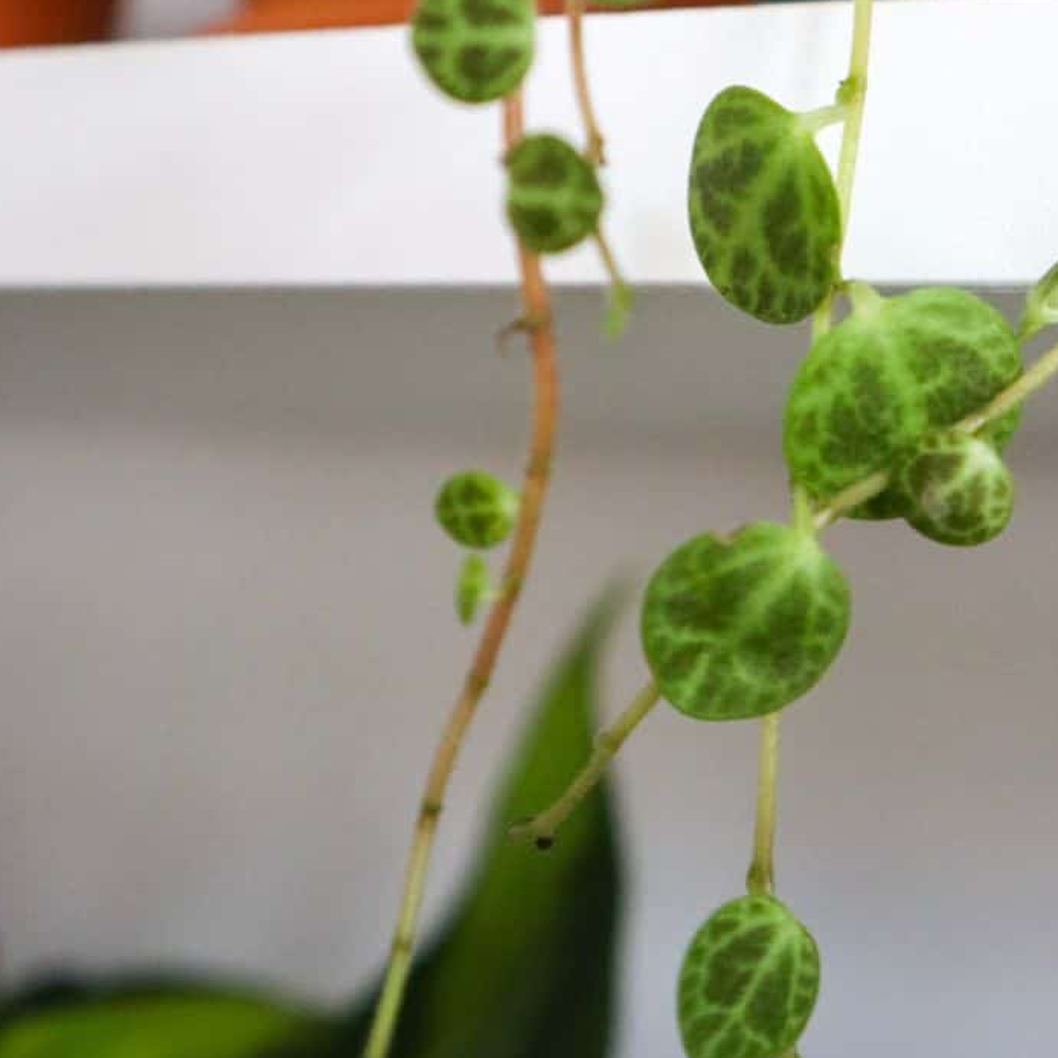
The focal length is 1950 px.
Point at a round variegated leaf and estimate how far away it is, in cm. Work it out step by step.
Location: (891, 383)
Edge pixels: (787, 458), (997, 311)
Size in the image = sqrt((997 - 787)**2 + (458 - 311)**2) = 256 px
Actual size ~ 1.9 cm
Depth = focal length * actual size / size in the image = 1950 * 1.9 / 256 = 14.5 cm
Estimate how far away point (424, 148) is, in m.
0.192
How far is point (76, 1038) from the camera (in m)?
0.274
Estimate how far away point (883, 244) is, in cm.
17.1
